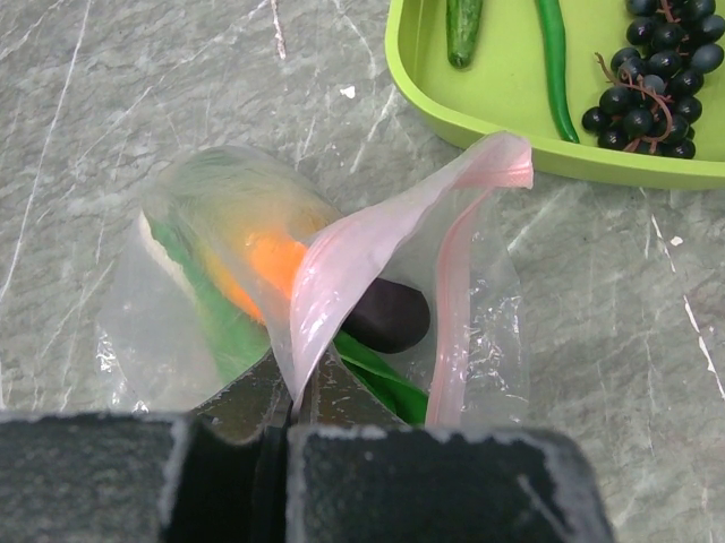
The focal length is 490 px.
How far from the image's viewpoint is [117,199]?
39.1 cm

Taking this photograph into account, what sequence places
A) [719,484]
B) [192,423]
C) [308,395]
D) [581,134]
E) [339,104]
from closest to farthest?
1. [192,423]
2. [308,395]
3. [719,484]
4. [581,134]
5. [339,104]

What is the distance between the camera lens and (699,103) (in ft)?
1.08

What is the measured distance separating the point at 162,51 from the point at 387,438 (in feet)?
1.54

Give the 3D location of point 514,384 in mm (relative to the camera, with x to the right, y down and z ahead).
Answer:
(100, 75, 330)

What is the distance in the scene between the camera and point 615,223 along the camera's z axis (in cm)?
34.9

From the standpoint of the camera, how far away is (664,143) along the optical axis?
0.33m

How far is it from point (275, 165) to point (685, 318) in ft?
0.97

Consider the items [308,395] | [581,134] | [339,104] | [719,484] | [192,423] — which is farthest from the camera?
[339,104]

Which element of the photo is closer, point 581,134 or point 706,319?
point 706,319

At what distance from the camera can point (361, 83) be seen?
39.1 centimetres

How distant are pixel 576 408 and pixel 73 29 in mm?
524

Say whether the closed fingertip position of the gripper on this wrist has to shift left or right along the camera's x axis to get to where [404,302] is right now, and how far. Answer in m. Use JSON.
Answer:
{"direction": "right", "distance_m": 0.039}

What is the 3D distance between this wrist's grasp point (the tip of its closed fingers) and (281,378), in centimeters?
5.2

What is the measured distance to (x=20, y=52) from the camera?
43.3 centimetres

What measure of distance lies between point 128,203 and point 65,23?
200 mm

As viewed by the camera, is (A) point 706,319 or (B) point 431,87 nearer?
(A) point 706,319

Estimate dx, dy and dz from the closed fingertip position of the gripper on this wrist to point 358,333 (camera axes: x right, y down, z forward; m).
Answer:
(0.014, 0.015, 0.119)

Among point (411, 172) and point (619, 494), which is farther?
point (411, 172)

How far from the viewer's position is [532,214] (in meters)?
0.36

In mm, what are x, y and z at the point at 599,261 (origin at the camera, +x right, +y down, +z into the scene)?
(162, -6, 345)

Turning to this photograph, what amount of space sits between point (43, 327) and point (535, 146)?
0.38 m

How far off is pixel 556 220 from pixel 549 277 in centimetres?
4.2

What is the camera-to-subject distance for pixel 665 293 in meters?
0.34

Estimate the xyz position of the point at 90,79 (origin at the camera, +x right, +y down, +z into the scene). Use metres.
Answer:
(-0.243, -0.171, 0.419)

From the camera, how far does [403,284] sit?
27.3cm

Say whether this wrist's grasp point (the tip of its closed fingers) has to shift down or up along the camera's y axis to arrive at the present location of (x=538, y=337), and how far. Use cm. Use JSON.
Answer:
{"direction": "down", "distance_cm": 2.6}
